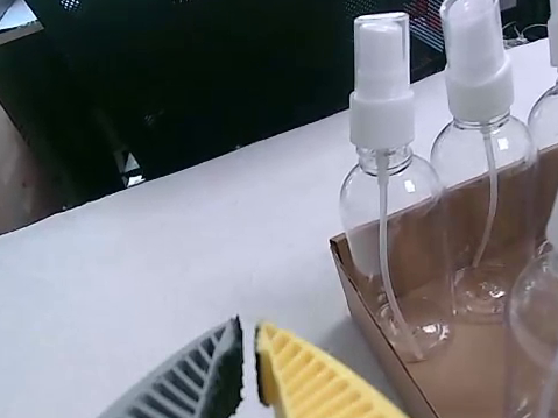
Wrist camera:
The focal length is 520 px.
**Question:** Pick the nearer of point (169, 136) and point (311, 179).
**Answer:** Point (311, 179)

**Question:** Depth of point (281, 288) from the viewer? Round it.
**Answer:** 31 cm

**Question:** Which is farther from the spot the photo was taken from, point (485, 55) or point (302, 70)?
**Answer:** Point (302, 70)

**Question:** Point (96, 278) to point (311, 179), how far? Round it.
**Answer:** 17 cm

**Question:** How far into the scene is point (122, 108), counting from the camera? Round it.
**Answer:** 62 cm

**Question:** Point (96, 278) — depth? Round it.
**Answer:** 37 cm

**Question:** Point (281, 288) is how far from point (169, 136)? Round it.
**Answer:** 39 cm

